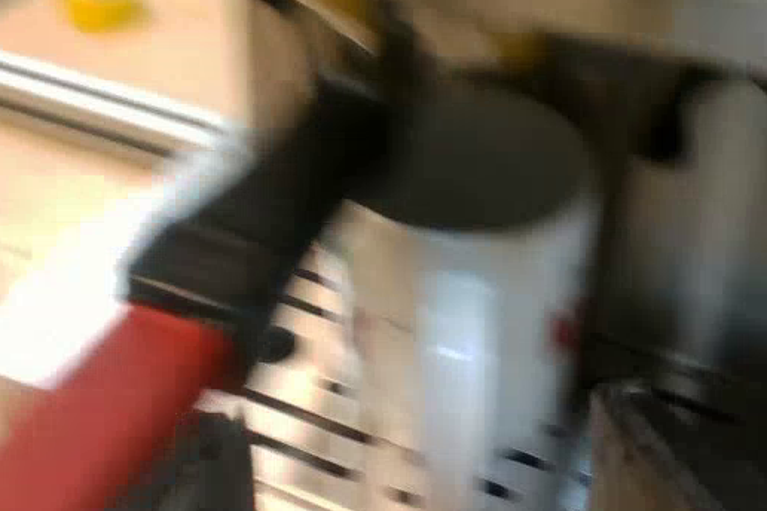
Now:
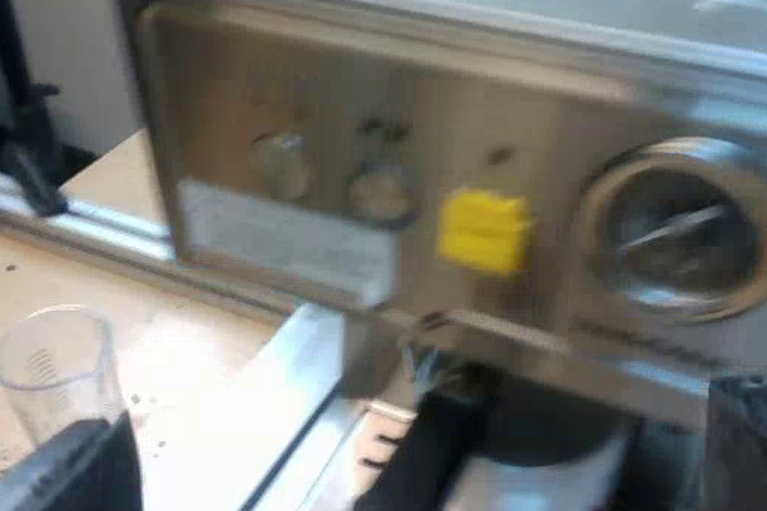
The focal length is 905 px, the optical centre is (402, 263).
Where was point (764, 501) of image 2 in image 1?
on the gripper
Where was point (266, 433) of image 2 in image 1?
hidden
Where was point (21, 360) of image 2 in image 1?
out of view
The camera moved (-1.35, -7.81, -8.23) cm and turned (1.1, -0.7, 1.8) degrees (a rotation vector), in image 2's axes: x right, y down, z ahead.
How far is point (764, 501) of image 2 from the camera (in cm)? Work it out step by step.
In image 1: it moves with the camera, so can't triangulate
Estimated depth ≈ 9.7 cm
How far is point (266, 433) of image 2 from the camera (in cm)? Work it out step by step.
In image 1: hidden, so can't triangulate
Estimated depth ≈ 47.3 cm
